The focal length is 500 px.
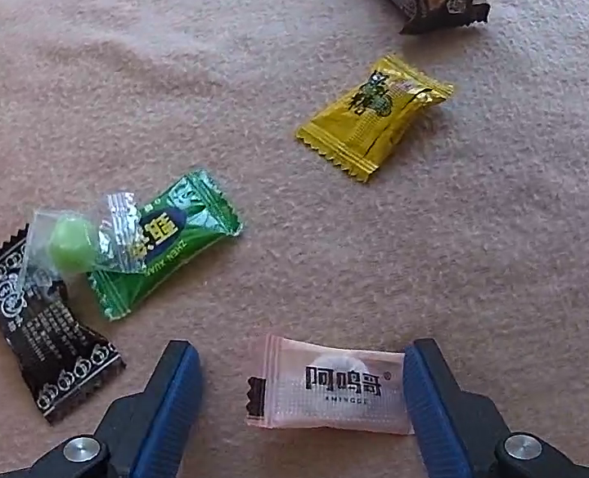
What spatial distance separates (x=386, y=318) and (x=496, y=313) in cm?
3.1

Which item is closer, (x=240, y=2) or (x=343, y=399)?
(x=343, y=399)

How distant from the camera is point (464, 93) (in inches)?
6.42

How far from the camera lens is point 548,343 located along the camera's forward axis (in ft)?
0.41

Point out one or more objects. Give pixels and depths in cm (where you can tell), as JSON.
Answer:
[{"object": "pink candy packet", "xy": [331, 393], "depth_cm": 11.7}, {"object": "yellow packet", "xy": [375, 114], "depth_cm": 15.0}, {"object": "clear-wrapped green candy", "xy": [69, 243]}, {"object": "black packet", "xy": [41, 328], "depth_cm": 12.2}, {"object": "green packet", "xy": [169, 243], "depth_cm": 13.6}]

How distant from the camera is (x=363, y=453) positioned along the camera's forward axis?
114 millimetres

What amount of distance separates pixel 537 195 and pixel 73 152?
0.504 ft

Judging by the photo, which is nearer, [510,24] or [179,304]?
[179,304]

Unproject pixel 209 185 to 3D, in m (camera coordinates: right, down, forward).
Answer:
(-0.025, -0.016, 0.147)

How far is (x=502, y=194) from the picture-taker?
0.476 feet

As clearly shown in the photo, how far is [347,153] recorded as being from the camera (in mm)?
152

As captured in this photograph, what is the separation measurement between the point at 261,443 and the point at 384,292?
0.168 ft

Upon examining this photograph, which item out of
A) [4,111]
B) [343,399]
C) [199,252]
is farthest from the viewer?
[4,111]

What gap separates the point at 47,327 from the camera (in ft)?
0.40

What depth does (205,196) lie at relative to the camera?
0.14m

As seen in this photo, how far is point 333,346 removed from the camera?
127 mm

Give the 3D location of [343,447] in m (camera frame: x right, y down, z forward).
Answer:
(0.012, 0.051, 0.115)
